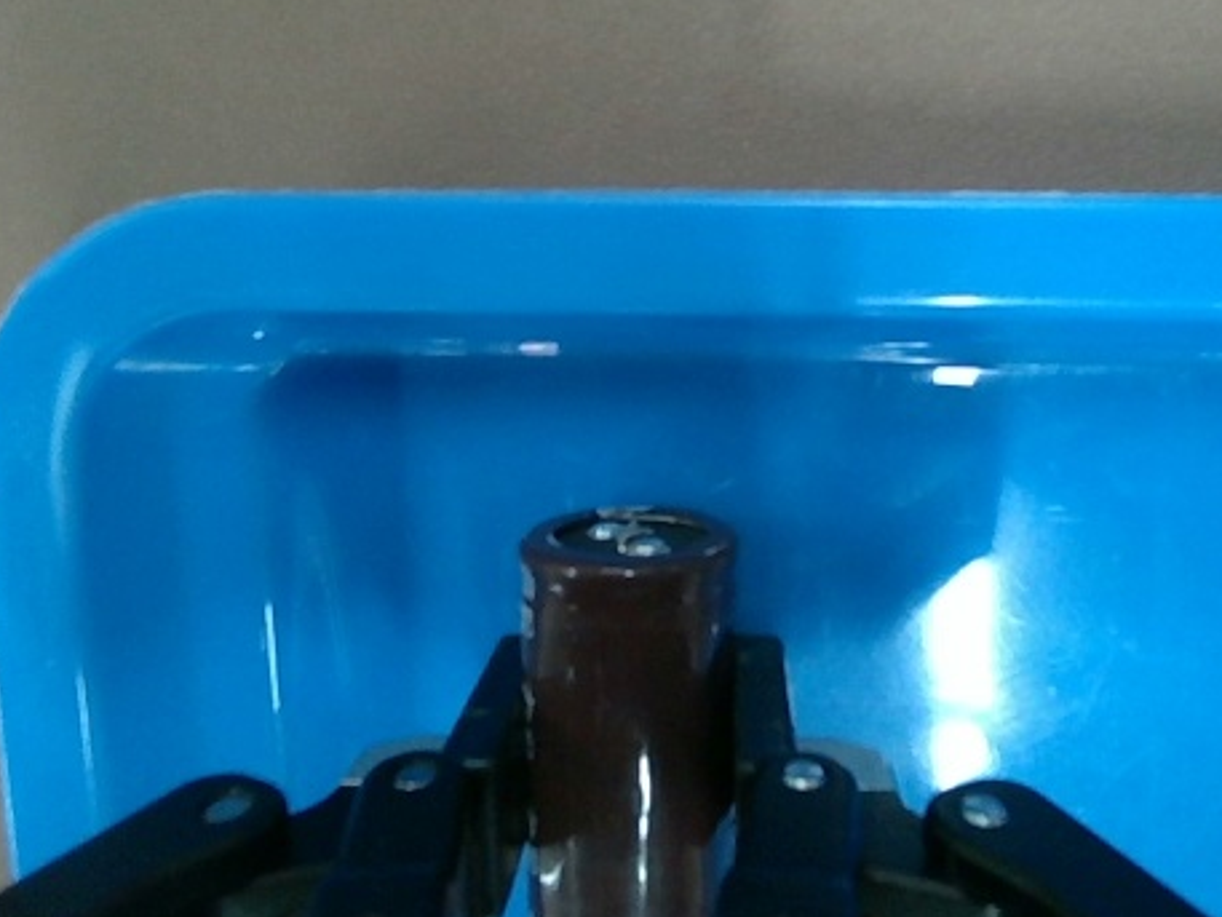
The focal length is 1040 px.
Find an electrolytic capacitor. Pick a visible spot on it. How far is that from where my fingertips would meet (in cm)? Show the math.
Where the fingertips would meet: pixel (636, 734), depth ≈ 16.4 cm
Electrolytic capacitor: pixel (627, 720), depth ≈ 13.0 cm
Ahead = object depth - fingertip depth = 13.0 - 16.4 = -3.4 cm
Right of the fingertips ≈ 0.1 cm
Down from the fingertips ≈ -1.5 cm
Distance = sqrt(ahead^2 + right^2 + down^2) = sqrt((-3.4)^2 + 0.1^2 + (-1.5)^2) = 3.7 cm
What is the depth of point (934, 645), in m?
0.16
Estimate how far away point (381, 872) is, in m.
0.09
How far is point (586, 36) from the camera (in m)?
0.15
